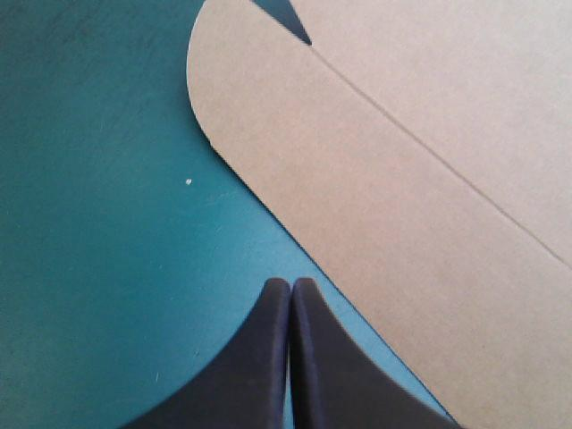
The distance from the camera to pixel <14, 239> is 29.3 centimeters.
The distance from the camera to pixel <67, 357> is 25.5 centimeters.
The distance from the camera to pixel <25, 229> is 29.6 centimeters.
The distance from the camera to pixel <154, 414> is 6.2 centimeters.
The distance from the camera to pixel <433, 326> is 25.6 centimeters.
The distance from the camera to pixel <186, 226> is 29.2 centimeters.
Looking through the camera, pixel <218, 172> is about 31.1 centimeters away.
